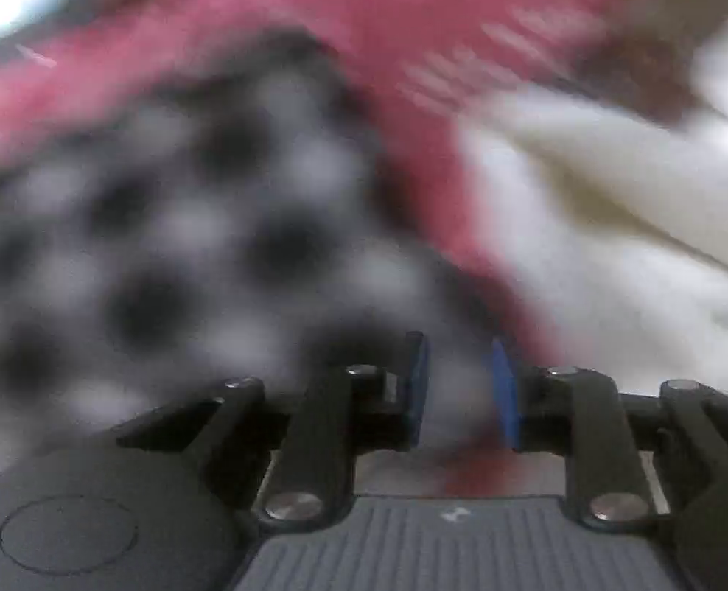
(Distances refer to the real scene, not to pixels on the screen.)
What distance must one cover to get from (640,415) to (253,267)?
0.14 meters

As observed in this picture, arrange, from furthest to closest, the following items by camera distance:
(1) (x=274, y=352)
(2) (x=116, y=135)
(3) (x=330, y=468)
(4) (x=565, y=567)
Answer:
(2) (x=116, y=135), (1) (x=274, y=352), (3) (x=330, y=468), (4) (x=565, y=567)

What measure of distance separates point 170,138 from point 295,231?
0.08 m

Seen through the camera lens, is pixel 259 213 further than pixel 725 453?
Yes

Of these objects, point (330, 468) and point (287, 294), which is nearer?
point (330, 468)

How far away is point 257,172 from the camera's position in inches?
8.41

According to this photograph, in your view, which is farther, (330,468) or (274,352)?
(274,352)

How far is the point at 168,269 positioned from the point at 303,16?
0.18m

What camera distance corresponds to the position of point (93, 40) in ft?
0.99

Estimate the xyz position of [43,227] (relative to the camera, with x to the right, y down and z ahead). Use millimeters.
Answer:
(-137, -24, 204)

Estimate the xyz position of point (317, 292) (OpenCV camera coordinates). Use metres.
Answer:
(-0.016, -0.001, 0.187)

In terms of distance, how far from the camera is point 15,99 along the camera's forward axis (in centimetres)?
28.2

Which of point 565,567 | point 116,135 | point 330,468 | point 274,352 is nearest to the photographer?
point 565,567

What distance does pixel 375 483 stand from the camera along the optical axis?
0.575 feet

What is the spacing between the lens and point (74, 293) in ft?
0.62

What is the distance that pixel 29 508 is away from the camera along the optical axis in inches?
2.22

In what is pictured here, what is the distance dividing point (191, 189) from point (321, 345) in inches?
3.31

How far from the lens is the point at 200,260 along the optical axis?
0.19m

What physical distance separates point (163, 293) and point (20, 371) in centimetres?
6.6

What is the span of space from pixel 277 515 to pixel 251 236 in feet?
0.48

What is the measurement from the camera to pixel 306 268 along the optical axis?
192 millimetres

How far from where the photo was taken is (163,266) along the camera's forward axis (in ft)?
0.63

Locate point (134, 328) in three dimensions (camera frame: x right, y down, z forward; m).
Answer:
(-0.081, 0.013, 0.182)
